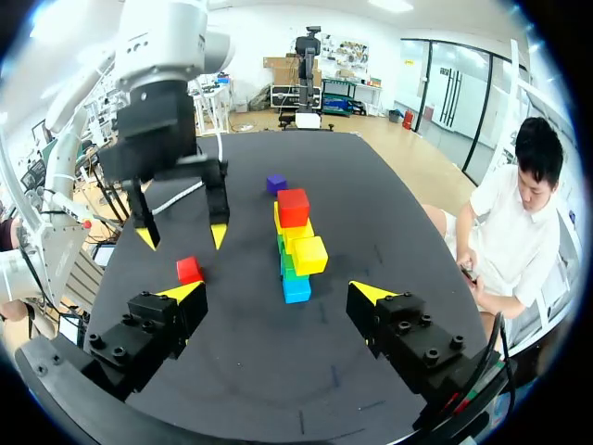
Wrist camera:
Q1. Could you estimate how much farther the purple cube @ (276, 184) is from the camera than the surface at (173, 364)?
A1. 21.9 cm

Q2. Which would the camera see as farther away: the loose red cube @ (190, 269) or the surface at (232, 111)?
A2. the surface at (232, 111)

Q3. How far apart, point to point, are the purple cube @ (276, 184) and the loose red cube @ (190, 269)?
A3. 22.6 cm

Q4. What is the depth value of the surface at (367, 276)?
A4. 26.5 cm

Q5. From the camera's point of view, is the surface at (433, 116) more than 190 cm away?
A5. yes

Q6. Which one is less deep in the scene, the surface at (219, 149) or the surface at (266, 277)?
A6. the surface at (266, 277)

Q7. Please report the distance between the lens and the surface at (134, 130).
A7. 11.4 cm

